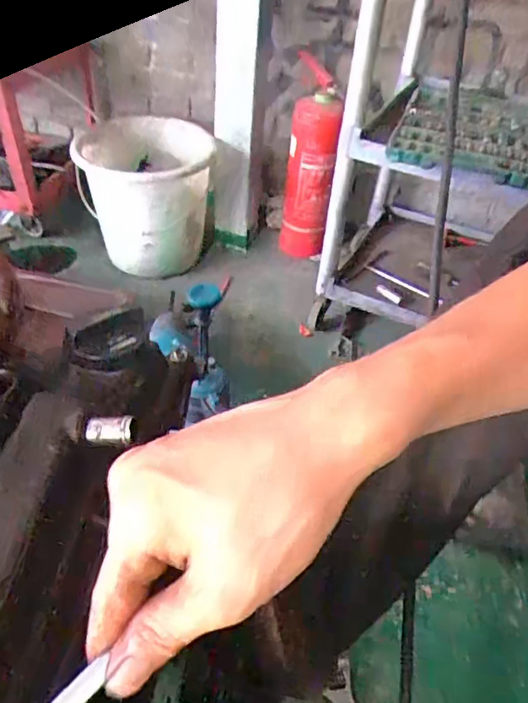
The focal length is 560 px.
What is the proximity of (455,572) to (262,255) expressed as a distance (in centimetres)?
99.9

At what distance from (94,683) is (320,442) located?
0.393 ft

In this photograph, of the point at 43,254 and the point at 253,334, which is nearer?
the point at 253,334

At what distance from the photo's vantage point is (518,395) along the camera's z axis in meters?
0.243

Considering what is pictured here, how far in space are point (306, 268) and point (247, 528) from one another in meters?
1.546

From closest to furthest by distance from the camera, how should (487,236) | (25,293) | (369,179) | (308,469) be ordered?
(308,469) < (25,293) < (369,179) < (487,236)

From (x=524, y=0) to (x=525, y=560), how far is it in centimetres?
149.4

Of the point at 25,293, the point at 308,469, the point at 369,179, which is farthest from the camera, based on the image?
the point at 369,179

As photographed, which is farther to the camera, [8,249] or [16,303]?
[8,249]

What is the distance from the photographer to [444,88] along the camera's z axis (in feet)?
4.939

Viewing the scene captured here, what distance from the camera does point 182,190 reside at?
4.269ft

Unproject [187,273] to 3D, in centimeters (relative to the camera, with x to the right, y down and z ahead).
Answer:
(-20.3, -20.8, 149.2)

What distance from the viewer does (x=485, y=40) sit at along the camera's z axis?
1.459 meters

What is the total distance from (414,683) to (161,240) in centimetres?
106.1

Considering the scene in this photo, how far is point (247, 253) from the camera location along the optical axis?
1.600 meters

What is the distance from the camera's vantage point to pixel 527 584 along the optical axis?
3.013 feet

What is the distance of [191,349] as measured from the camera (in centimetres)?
119.5

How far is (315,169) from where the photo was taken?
1.472 meters

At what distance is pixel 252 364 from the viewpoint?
4.510 ft

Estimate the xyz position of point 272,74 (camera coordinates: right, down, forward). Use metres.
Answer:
(0.019, -0.673, 1.361)

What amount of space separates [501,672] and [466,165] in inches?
31.92

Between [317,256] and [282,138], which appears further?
[317,256]

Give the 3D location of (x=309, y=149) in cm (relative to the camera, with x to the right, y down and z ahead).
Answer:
(12.2, -54.5, 151.1)
